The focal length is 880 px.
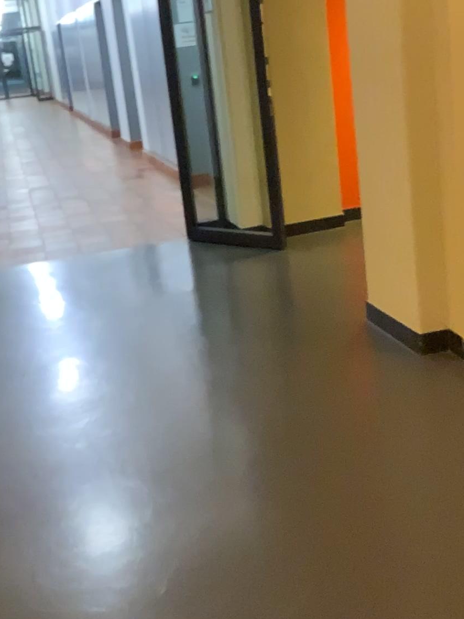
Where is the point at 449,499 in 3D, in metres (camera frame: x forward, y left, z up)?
(2.67, -0.64, -0.56)

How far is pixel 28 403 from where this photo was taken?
3735 mm

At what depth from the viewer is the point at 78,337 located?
4.46 metres

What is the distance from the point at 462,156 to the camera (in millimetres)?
3433

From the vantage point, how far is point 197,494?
2858 mm

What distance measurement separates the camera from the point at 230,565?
8.14ft

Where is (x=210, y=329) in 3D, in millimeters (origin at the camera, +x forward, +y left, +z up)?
(4376, 106, -97)

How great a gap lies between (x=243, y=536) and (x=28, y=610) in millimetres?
620

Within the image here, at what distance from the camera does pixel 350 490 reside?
9.12 ft

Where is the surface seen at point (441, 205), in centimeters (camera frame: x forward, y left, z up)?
(353, -84, 42)

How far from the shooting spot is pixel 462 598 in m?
2.24

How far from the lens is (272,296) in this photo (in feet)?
15.7

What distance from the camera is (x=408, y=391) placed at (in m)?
3.42
